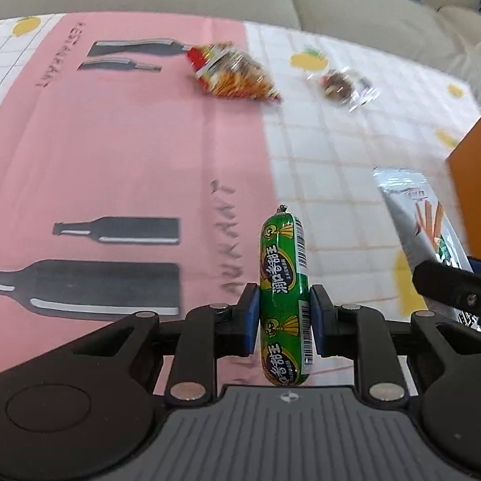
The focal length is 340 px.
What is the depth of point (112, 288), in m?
0.20
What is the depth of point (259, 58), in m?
0.42
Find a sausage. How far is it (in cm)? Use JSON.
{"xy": [284, 295], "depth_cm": 13.6}
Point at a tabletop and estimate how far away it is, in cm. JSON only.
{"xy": [59, 135], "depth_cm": 25.2}
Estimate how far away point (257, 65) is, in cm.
33.5
